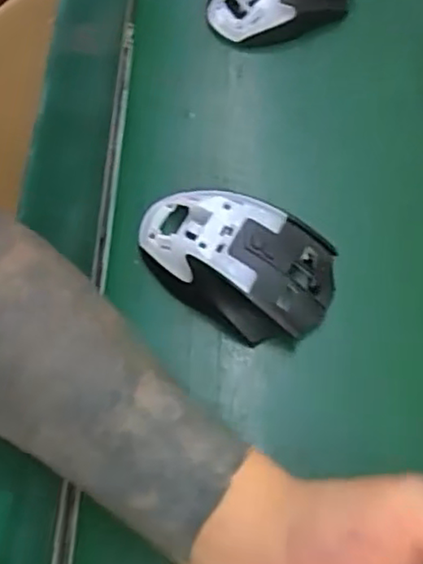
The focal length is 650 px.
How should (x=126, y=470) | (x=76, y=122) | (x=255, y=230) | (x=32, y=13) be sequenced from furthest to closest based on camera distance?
(x=32, y=13), (x=76, y=122), (x=255, y=230), (x=126, y=470)

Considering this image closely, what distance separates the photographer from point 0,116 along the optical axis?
62.8 cm

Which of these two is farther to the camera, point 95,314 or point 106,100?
point 106,100

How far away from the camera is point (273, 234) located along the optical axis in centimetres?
36.3

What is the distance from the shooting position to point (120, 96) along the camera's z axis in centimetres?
44.1

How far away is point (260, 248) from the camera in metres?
0.355

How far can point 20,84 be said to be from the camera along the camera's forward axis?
2.036ft

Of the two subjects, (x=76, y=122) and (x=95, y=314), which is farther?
(x=76, y=122)

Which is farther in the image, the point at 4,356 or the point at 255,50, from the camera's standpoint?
the point at 255,50

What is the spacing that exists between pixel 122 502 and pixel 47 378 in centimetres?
6.2

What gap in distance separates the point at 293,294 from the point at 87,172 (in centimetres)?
15.5

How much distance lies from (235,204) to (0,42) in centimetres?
37.6

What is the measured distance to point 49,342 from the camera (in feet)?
0.957

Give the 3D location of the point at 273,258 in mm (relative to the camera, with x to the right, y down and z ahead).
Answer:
(34, -14, 360)

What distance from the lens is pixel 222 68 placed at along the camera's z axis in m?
0.452

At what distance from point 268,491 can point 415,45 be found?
14.05 inches

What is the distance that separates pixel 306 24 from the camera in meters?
0.449

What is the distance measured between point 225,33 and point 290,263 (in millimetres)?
189

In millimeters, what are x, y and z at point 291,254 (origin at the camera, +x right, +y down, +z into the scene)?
(45, -17, 371)

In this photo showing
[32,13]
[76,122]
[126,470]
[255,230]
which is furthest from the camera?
[32,13]

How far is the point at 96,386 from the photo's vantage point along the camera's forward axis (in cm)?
28.9

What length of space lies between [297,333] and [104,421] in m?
0.128

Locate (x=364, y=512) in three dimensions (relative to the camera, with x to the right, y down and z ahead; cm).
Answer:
(5.5, 8.2, 25.0)
